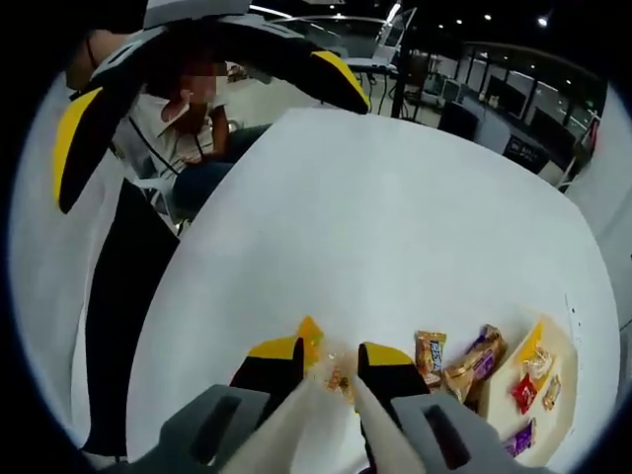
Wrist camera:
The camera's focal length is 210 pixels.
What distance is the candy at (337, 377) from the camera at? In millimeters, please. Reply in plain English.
The camera is 135 mm from the candy at (337, 377).
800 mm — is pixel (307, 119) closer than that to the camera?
yes
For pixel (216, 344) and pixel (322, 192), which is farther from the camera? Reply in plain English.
pixel (322, 192)
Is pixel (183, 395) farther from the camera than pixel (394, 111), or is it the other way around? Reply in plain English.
Probably pixel (394, 111).
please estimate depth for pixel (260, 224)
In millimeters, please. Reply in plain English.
That's 220 mm.
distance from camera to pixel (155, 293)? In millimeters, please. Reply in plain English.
It's 163 mm away.
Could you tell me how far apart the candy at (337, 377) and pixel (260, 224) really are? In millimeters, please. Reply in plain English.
approx 170 mm
